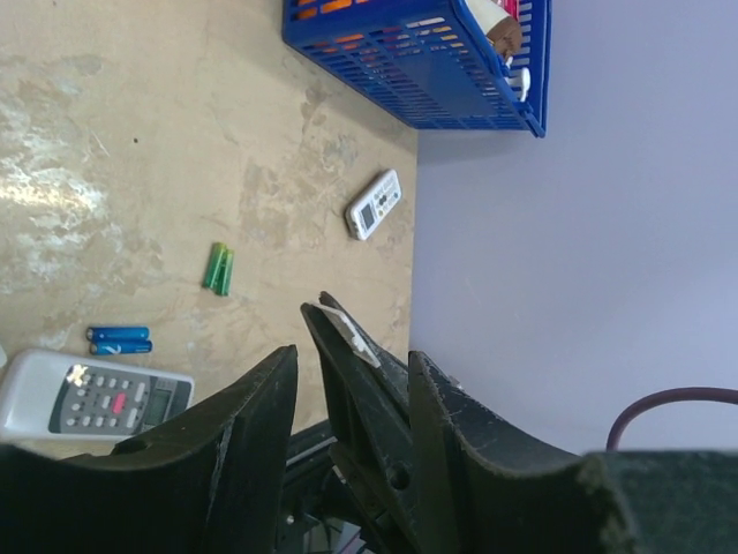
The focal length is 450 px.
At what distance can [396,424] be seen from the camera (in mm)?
181

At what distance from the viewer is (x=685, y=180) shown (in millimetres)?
616

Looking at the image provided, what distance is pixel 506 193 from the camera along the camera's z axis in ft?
2.436

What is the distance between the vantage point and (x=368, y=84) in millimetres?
563

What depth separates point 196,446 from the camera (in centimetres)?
6.8

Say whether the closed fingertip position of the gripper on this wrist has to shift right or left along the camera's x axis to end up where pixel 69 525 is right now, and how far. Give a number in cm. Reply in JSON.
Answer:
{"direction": "left", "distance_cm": 1.9}

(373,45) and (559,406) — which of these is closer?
(373,45)

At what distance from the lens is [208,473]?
6.3 cm

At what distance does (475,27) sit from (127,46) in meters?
0.273

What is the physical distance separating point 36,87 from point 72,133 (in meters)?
0.031

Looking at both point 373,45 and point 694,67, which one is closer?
point 373,45

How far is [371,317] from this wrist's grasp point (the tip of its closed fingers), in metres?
0.517

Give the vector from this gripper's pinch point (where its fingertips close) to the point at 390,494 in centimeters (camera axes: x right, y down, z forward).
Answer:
(1.4, 6.3, 3.5)

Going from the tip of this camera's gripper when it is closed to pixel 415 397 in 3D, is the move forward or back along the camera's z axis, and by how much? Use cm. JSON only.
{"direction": "back", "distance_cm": 3.7}

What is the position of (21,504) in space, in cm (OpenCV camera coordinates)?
(-2.7, 1.7, 3.4)

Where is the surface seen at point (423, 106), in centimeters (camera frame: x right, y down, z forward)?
(6.5, -24.0, 61.9)

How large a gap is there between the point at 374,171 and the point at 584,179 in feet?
1.059

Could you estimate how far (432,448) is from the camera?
0.082 meters

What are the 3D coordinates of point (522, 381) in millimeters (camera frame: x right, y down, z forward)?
(238, 163, 727)

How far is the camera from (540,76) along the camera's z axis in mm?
662

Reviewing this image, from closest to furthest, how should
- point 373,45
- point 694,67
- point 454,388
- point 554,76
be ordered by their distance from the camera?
point 454,388
point 373,45
point 694,67
point 554,76

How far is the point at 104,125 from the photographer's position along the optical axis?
0.317m

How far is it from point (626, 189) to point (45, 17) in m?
0.687

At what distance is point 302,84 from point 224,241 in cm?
21.0

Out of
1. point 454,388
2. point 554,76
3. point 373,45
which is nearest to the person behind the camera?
point 454,388

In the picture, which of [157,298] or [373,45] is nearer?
[157,298]

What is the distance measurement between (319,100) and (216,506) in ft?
1.726
